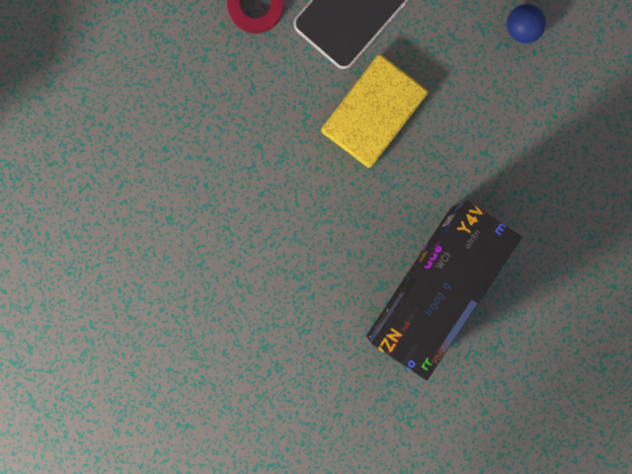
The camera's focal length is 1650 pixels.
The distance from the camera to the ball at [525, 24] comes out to 5.5 ft.
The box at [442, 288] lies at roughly 5.0 ft from the camera.
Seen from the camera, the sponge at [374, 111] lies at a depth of 5.5 ft.
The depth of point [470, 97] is 5.6 ft.
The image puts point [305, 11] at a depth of 5.6 ft.
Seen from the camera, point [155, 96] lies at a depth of 5.6 ft.
